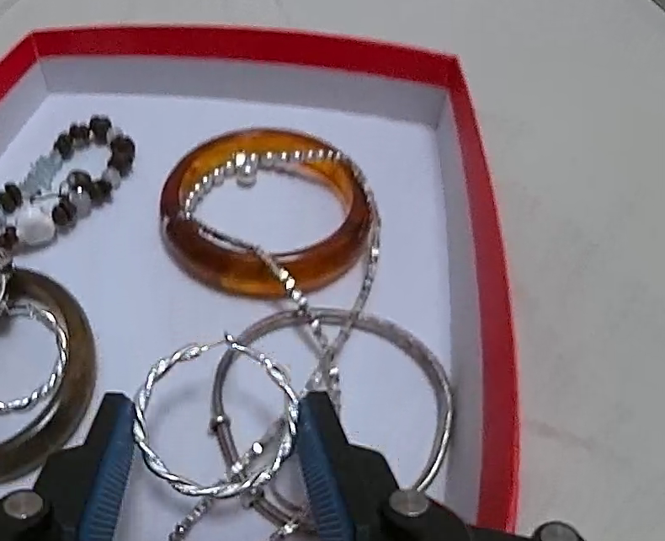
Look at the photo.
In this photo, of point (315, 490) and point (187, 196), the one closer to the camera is point (315, 490).
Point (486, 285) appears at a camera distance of 15 cm.
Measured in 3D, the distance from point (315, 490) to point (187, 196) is 12 cm.
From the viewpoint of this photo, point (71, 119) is 21 cm away.
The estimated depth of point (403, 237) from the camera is 19 cm.
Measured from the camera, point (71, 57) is 21 cm away.
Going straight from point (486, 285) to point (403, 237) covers 5 cm.
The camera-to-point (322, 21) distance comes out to 31 cm.
